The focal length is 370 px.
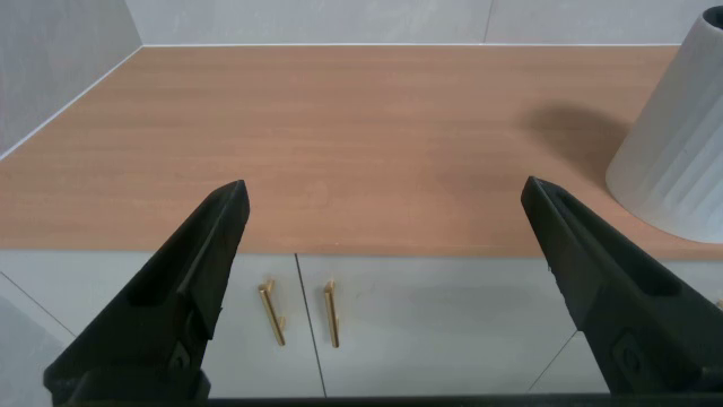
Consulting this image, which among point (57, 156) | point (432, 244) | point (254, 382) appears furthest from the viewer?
point (254, 382)

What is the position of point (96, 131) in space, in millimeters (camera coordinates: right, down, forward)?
(-416, -119, 576)

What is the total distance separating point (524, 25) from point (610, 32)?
0.661ft

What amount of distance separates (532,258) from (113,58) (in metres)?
0.869

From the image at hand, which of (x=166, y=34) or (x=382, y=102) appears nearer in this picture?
(x=382, y=102)

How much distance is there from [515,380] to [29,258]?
0.838m

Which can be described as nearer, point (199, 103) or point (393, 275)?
point (393, 275)

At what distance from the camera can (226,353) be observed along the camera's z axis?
0.633 meters

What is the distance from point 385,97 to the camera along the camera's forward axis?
2.146 ft

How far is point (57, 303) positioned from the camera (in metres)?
0.508

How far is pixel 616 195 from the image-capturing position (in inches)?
17.88

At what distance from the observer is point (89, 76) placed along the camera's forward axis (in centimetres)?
69.9

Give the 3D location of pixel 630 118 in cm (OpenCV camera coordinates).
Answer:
(44.9, -14.8, 60.3)

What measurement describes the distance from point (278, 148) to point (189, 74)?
344mm

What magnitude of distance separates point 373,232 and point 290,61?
0.520 metres

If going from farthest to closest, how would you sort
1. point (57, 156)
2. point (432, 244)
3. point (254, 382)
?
point (254, 382)
point (57, 156)
point (432, 244)

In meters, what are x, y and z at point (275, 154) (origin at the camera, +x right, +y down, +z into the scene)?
(-0.121, -0.076, 0.526)

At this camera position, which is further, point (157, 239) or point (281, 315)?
point (281, 315)

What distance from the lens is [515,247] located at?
40.1 centimetres

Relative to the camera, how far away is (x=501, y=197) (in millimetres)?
457

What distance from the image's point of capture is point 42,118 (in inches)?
23.66

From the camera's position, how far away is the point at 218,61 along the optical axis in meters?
0.778

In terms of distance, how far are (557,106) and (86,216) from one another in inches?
28.38
